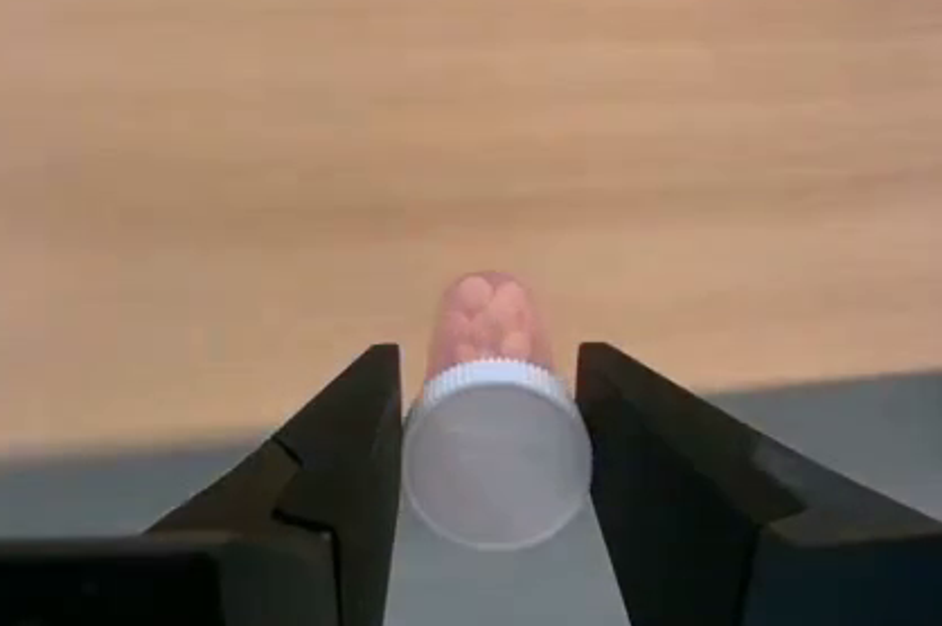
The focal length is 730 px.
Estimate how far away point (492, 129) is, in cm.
21.5
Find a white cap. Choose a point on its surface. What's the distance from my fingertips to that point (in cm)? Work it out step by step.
Where the fingertips would meet: at (508, 382), depth ~ 10.9 cm
White cap: at (499, 446), depth ~ 9.5 cm
Forward = object depth - fingertip depth = 9.5 - 10.9 = -1.4 cm
Right of the fingertips ~ -0.2 cm
Down from the fingertips ~ 0.6 cm
Straight-line distance = sqrt(forward**2 + right**2 + down**2) = sqrt((-1.4)**2 + (-0.2)**2 + 0.6**2) = 1.5 cm
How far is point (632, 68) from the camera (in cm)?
21.7
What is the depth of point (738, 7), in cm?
21.9
